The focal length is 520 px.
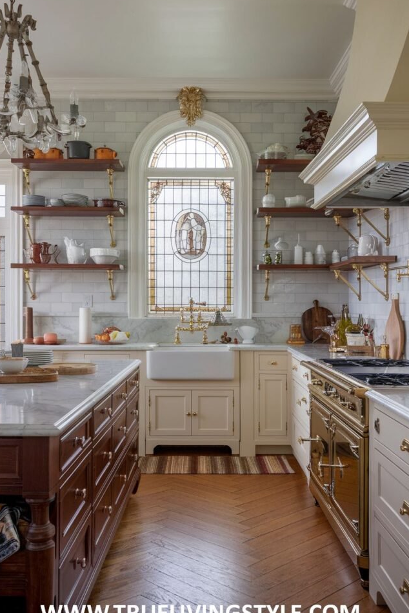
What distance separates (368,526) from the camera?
2300mm

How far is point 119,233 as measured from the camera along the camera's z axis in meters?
4.99

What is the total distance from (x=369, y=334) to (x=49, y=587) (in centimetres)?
301

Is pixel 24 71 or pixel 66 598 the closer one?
pixel 66 598

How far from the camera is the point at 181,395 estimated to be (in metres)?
4.43

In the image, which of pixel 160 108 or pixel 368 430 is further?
pixel 160 108

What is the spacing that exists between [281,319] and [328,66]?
2303 millimetres

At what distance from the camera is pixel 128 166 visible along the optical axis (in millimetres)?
4950

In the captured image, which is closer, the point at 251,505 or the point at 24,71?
the point at 24,71

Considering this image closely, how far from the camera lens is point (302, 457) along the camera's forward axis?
3.84 m

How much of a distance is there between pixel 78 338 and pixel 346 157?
3.14 metres

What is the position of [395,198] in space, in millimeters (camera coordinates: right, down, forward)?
(1200, -678, 3263)

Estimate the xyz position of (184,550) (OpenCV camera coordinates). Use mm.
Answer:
(-102, 1262, 2703)

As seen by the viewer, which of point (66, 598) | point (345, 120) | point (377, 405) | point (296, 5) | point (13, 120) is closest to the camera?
point (66, 598)

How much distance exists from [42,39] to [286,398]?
3537mm

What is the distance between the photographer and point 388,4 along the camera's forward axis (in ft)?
8.36

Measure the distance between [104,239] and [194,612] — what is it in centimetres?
352

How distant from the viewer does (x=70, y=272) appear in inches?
196

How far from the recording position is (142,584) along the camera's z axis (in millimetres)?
2358

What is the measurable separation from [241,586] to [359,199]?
2.26 metres

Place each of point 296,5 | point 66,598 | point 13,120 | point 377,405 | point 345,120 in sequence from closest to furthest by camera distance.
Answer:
1. point 66,598
2. point 377,405
3. point 345,120
4. point 296,5
5. point 13,120

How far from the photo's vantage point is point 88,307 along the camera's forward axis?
16.2 ft

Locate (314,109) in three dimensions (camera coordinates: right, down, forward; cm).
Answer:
(106, -189, 498)
